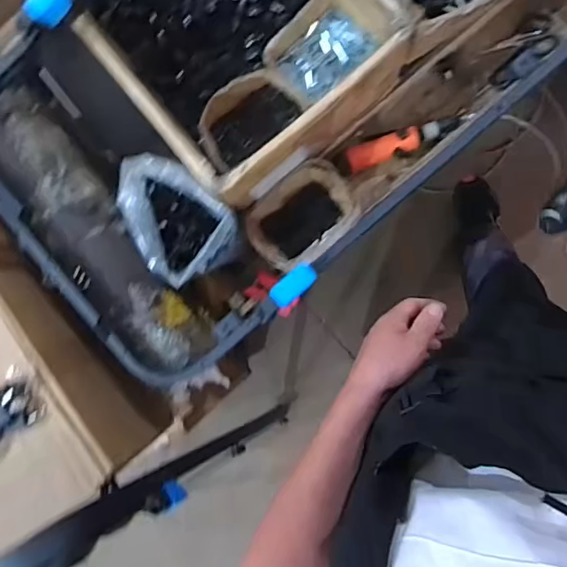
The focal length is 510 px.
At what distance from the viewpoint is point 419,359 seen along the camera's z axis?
0.581 m

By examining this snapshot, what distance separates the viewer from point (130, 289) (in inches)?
27.52

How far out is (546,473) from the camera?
340mm

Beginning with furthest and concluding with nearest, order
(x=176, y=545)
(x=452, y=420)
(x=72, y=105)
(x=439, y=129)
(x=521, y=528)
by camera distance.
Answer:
(x=176, y=545) → (x=72, y=105) → (x=439, y=129) → (x=452, y=420) → (x=521, y=528)

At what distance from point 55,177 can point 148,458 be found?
0.472 metres

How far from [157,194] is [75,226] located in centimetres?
12.5

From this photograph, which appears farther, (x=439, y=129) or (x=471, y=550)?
(x=439, y=129)

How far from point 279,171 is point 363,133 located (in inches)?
7.26

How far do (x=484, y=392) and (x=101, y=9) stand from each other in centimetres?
81.3

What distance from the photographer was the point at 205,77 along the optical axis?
0.828 metres

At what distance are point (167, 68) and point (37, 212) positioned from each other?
321 mm

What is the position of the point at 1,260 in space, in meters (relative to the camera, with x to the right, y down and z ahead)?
(-0.419, -0.035, 0.762)

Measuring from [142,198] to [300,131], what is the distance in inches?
9.64

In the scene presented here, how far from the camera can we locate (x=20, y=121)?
69.7 centimetres

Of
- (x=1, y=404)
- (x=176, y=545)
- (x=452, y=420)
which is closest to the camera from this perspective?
(x=452, y=420)

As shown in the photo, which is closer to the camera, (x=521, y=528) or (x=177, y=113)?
(x=521, y=528)

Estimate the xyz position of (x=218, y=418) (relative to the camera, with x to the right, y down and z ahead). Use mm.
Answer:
(-181, 377, 1434)

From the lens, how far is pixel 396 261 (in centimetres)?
145.8

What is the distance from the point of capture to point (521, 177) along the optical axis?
1386mm

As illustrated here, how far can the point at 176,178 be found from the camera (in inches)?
29.18

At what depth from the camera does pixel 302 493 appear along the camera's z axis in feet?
1.744

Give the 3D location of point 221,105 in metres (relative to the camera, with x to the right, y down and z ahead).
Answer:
(-0.096, -0.276, 0.797)
